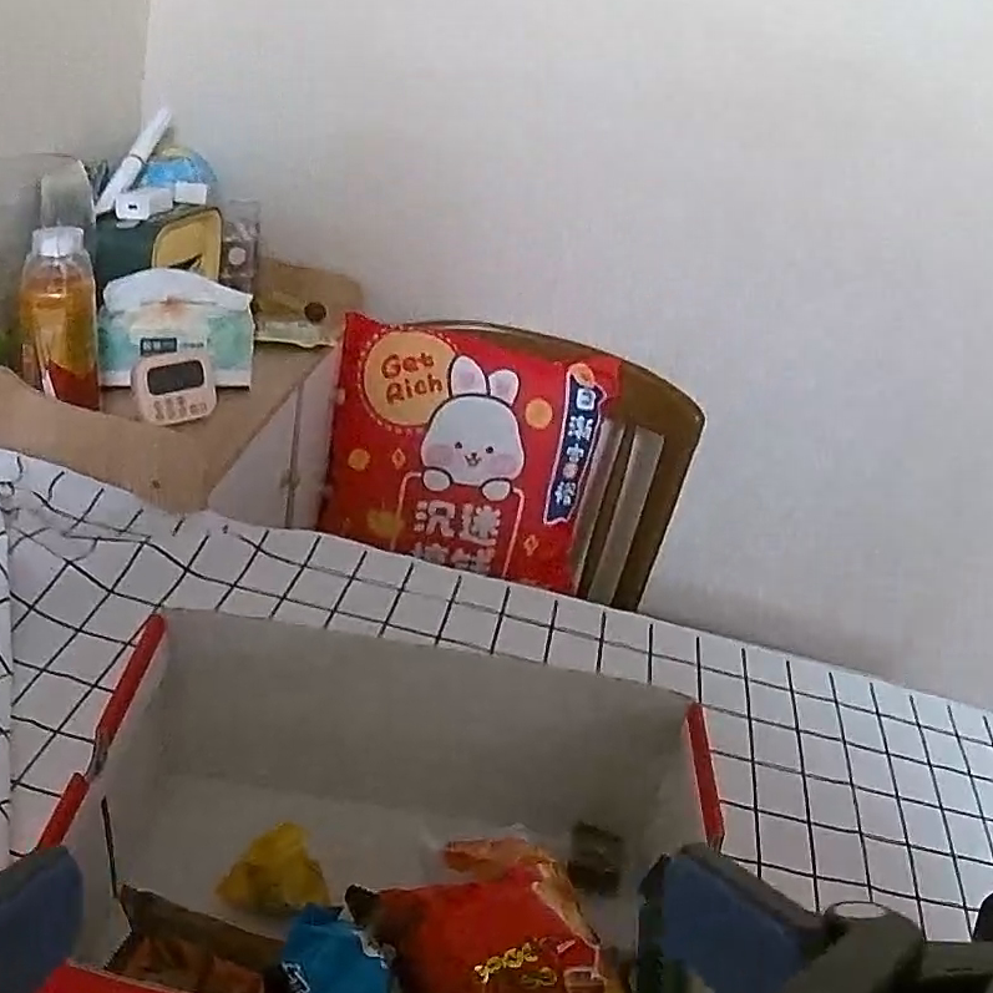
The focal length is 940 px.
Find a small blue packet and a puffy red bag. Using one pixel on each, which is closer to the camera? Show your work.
Small blue packet: pixel (339, 973), depth ≈ 34.6 cm
Puffy red bag: pixel (464, 444), depth ≈ 111.7 cm
Depths: 34.6 < 111.7
Closer: small blue packet
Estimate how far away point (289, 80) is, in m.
1.059
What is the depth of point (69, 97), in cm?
91.0
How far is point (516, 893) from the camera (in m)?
0.355
